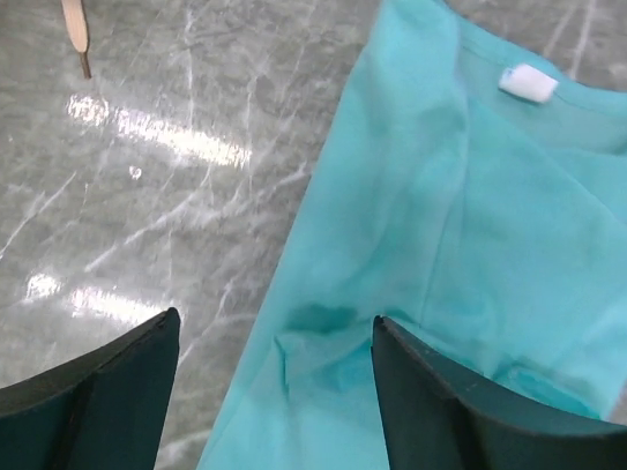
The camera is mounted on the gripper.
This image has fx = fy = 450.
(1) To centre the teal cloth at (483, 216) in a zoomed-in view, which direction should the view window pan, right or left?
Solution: right
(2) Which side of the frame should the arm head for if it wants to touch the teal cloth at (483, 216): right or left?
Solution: right
